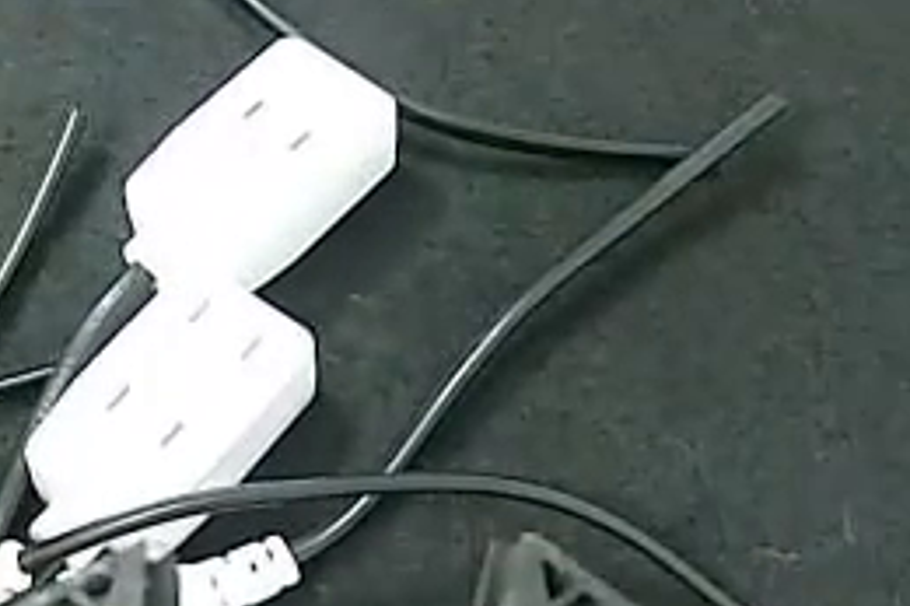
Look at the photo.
Operator: How wide is the paired sockets at x=253, y=159 where the fingers would close on it? In centimeters, please.
Robot: 3.3 cm
Operator: What's your best estimate of how long the paired sockets at x=253, y=159 is? In centimeters, please.
Robot: 5.4 cm
Operator: How far into the scene is the paired sockets at x=253, y=159, counting from the camera? In centimeters, please.
Robot: 29.0 cm
